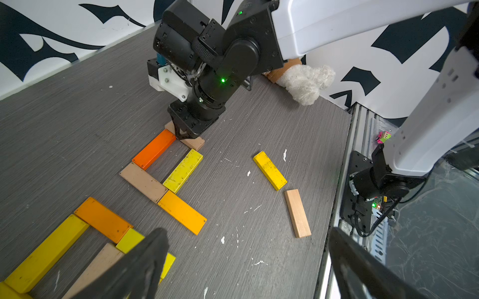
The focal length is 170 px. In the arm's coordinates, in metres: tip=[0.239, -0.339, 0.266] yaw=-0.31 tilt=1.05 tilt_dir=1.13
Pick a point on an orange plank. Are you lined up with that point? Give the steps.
Orange plank: pixel (181, 212)
Spot straight below the gripper: (213, 251)
Offset right in the picture ~ -0.064 m
Offset up in the picture ~ 0.057 m
Picture right, in the arm's axes = (cos(yaw), sin(yaw)) = (cos(-0.31), sin(-0.31)) = (0.952, -0.305)
Picture up, in the arm's axes = (-sin(yaw), cos(yaw)) = (0.305, 0.952)
Move = offset right * picture right + offset up * picture up = -0.064 * (0.952, -0.305) + 0.057 * (0.305, 0.952) = (-0.044, 0.074) m
Goal = tip + move = (0.239, -0.339) + (-0.044, 0.074) = (0.195, -0.265) m
Length of the move = sqrt((-0.044)**2 + 0.074**2) = 0.086 m
Lined up (within 0.02 m)? 0.086 >= 0.02, so no
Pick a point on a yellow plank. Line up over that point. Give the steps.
Yellow plank: pixel (182, 171)
Spot straight below the gripper: (213, 251)
Offset right in the picture ~ -0.076 m
Offset up in the picture ~ 0.131 m
Picture right, in the arm's axes = (cos(yaw), sin(yaw)) = (cos(-0.31), sin(-0.31)) = (0.952, -0.305)
Picture up, in the arm's axes = (-sin(yaw), cos(yaw)) = (0.305, 0.952)
Move = offset right * picture right + offset up * picture up = -0.076 * (0.952, -0.305) + 0.131 * (0.305, 0.952) = (-0.032, 0.148) m
Goal = tip + move = (0.239, -0.339) + (-0.032, 0.148) = (0.207, -0.191) m
Length of the move = sqrt((-0.032)**2 + 0.148**2) = 0.151 m
Already lined up (within 0.02 m)? 0.151 >= 0.02, so no
